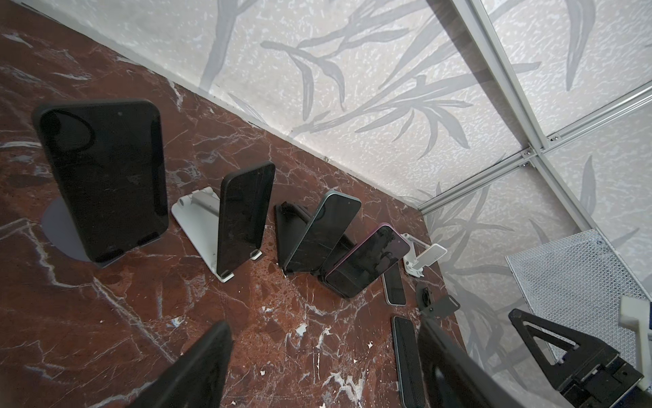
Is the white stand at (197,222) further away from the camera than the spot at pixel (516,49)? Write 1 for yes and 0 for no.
0

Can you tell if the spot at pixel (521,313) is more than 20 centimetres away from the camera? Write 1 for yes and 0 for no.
1

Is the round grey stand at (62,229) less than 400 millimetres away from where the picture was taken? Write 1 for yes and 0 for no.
1

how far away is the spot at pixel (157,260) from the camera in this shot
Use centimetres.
27.7 centimetres

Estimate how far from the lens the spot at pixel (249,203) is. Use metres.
0.264 metres

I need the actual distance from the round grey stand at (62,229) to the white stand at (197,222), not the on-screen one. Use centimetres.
12.3 centimetres

